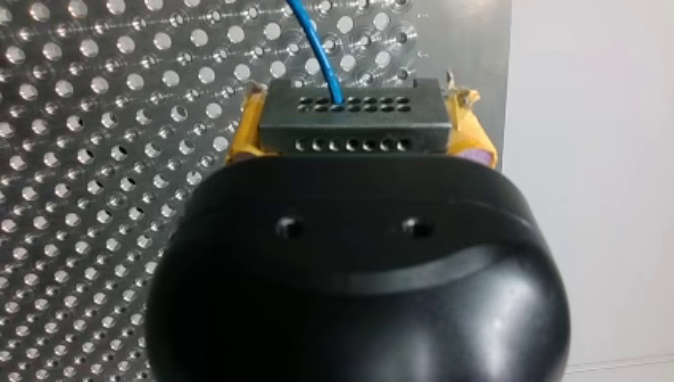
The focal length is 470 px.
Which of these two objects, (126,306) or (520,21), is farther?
(520,21)

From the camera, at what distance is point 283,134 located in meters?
0.120

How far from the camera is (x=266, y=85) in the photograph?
0.276 meters

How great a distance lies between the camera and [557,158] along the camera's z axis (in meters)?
0.485

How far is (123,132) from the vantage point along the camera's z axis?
285 mm

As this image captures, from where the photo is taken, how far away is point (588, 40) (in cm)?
43.0

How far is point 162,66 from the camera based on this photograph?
10.70 inches

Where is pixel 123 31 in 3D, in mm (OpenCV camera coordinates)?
(-118, -91, 264)

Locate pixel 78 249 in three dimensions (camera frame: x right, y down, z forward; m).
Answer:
(-0.169, 0.035, 0.314)

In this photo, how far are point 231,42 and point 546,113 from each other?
1.066ft

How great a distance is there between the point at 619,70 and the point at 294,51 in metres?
0.334

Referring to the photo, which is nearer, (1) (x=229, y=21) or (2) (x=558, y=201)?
(1) (x=229, y=21)

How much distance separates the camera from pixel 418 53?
0.902 ft

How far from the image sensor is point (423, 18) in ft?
0.879

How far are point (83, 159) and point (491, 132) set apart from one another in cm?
25.1

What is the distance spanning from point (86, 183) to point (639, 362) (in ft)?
3.744

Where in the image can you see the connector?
[350, 107]

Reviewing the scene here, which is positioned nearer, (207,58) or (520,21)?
(207,58)
